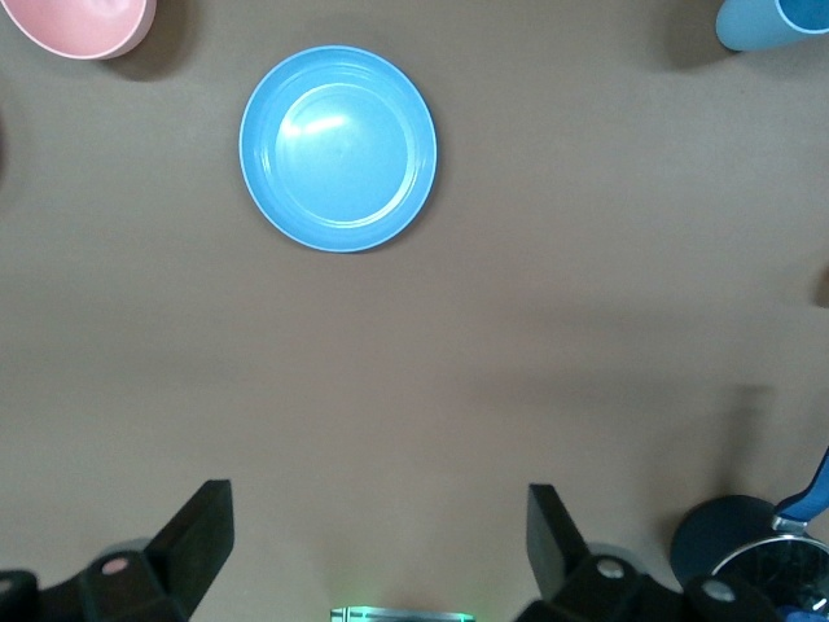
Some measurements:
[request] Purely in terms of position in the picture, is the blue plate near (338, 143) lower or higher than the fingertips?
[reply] higher
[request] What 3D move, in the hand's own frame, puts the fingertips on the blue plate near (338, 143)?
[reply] left by 6.7 centimeters, up by 19.2 centimeters, forward by 37.5 centimeters
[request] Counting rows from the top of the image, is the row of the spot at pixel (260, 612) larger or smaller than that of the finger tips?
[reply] larger
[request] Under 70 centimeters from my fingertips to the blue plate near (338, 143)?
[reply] yes
